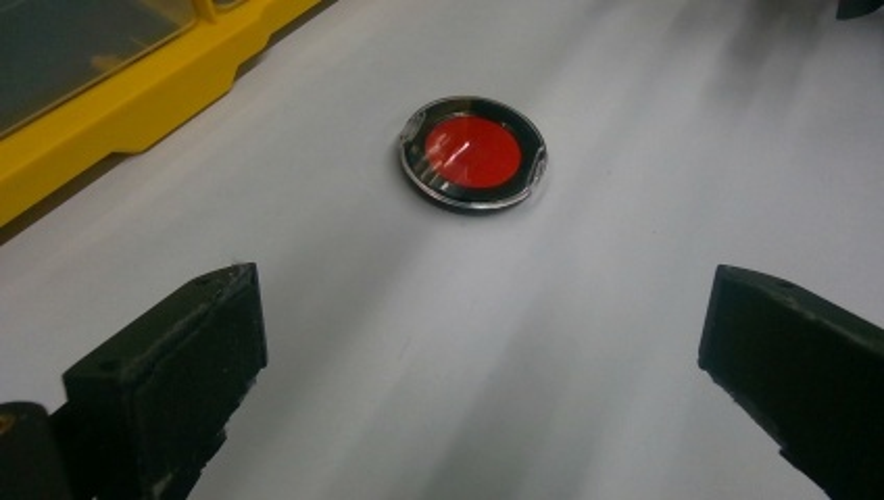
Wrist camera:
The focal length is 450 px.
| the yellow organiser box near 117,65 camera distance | 17.3 cm. |
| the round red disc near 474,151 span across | 4.1 cm. |
